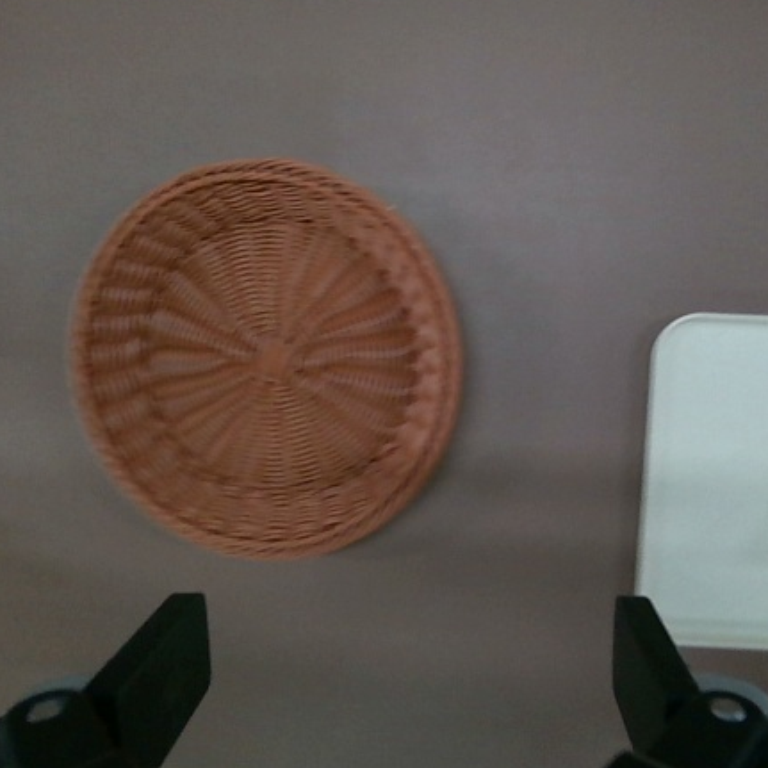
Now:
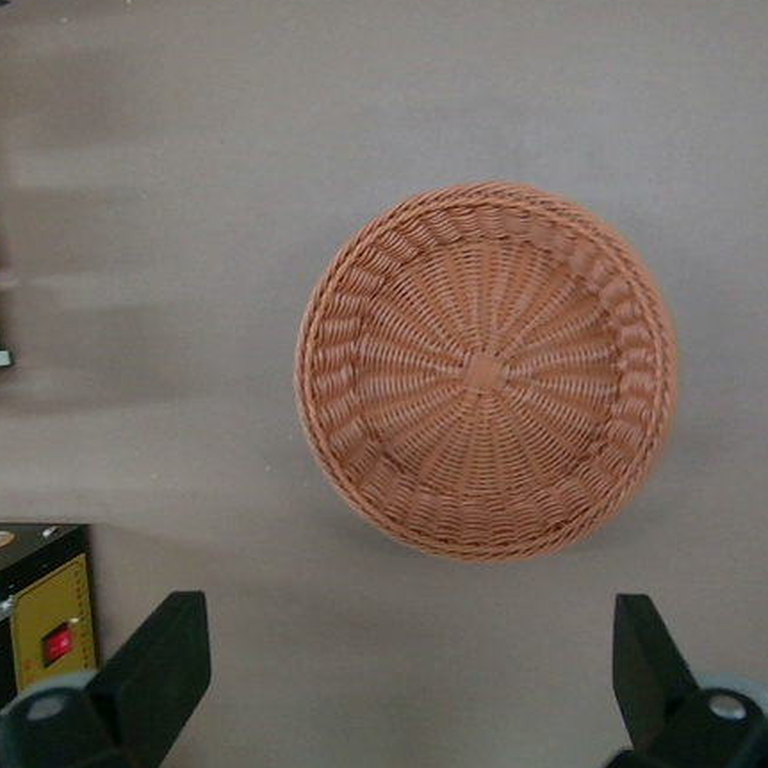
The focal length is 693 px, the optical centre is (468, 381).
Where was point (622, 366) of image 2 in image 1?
[417, 367]
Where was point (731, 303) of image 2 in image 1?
[541, 313]
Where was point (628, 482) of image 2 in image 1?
[403, 487]
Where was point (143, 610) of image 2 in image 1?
out of view
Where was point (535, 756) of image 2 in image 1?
out of view
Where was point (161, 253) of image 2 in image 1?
out of view
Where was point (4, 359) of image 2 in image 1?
out of view
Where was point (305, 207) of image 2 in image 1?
[113, 171]
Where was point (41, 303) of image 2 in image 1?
out of view
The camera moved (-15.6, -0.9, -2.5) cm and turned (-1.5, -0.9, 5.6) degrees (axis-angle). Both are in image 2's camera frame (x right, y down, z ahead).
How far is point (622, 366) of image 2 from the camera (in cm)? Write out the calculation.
Match in image 1: (417, 367)
Lens distortion: small
Corrected for the turn = (417, 367) rotated by (1.5, 0.9, -5.6) degrees = (426, 353)
Parallax in x = 426 − 622 = -196 px
Pixels from centre = 426 − 468 = -42 px
Depth = (focal length × move right − pixels from centre × move ahead) / parallax = (693 × (-15.6) − (-42) × (-2.5)) / (-196) = (-10810.8 − 105) / (-196) = -10915.8 / (-196) = 55.7 cm
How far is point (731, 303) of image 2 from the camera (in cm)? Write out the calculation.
Match in image 1: (541, 313)
Lens distortion: small
Corrected for the turn = (541, 313) rotated by (1.5, 0.9, -5.6) degrees = (544, 287)
Parallax in x = 544 − 731 = -187 px
Pixels from centre = 544 − 468 = 76 px
Depth = (focal length × move right − pixels from centre × move ahead) / parallax = (693 × (-15.6) − 76 × (-2.5)) / (-187) = (-10810.8 − (-190)) / (-187) = -10620.8 / (-187) = 56.8 cm
